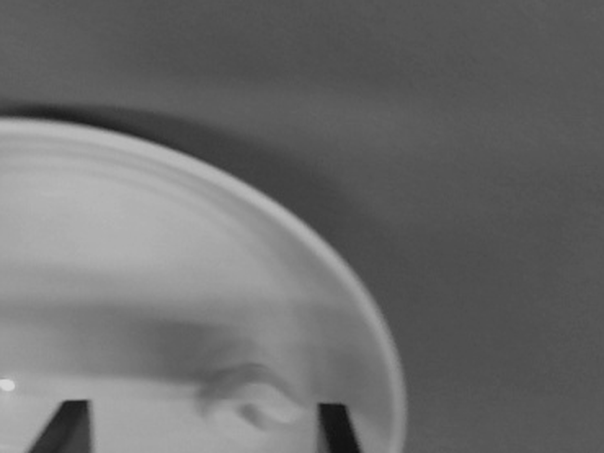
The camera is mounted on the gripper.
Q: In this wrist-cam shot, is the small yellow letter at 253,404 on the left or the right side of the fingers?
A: Right
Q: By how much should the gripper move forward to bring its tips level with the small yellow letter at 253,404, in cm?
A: About 3.2 cm
